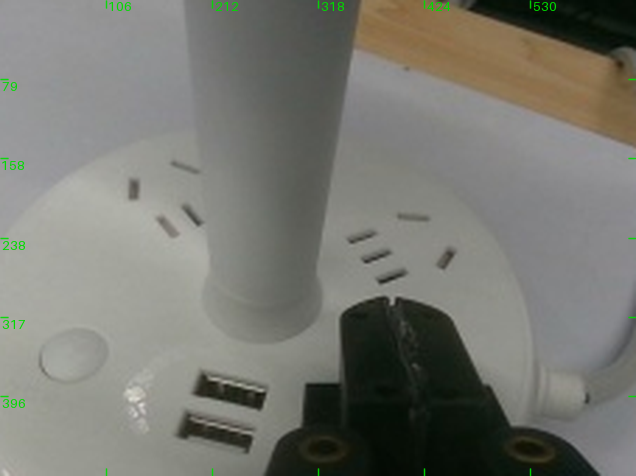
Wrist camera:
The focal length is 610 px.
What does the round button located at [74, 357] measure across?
12 mm

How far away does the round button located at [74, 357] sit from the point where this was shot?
113 mm

